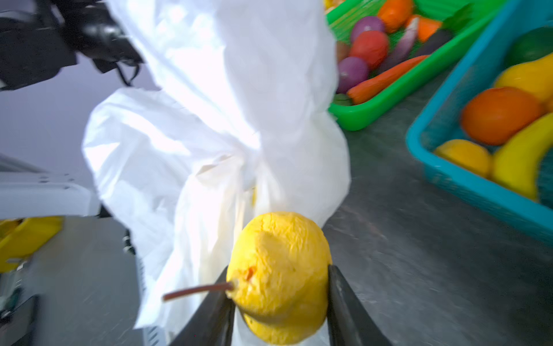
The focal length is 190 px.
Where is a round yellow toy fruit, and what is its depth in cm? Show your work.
Location: (281, 263)
Endpoints: (226, 273), (328, 282)
Size in pixels = √((328 − 226)² + (282 − 273)²) = 102 px
Real size ≈ 4.2 cm
Distance = focal length × real size ÷ size in pixels = 190 × 4.2 ÷ 102 = 7.8 cm
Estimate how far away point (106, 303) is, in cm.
41.3
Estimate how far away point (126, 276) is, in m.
0.428
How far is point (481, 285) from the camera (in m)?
0.239
